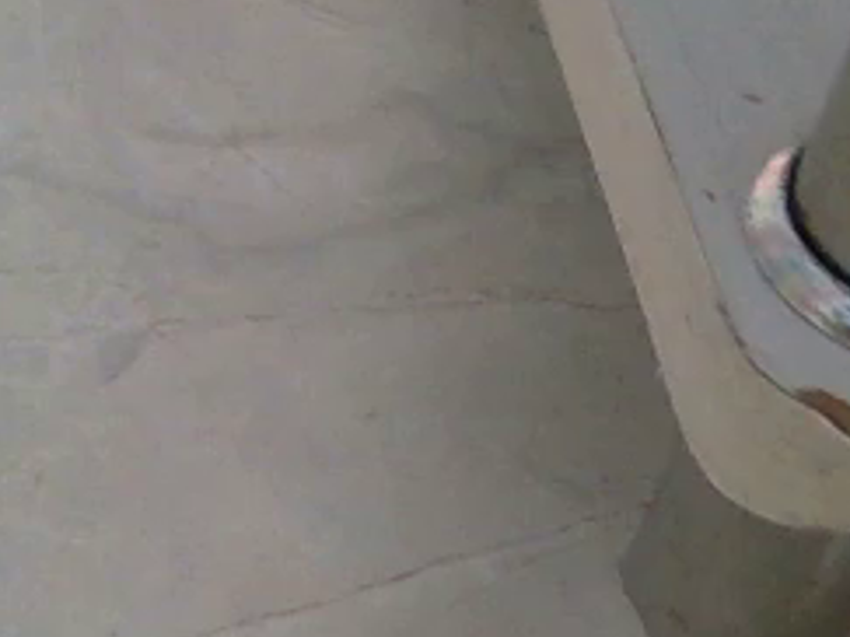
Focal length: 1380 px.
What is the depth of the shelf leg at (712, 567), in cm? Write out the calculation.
Actual size ~ 2.6 cm
Endpoints: (638, 533), (848, 630)
Size in the image = sqrt((848 - 638)**2 + (630 - 533)**2) = 231 px
Distance = focal length * actual size / size in the image = 1380 * 2.6 / 231 = 15.5 cm
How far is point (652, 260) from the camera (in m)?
0.129
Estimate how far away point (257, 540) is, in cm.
17.7
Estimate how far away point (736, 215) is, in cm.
12.1
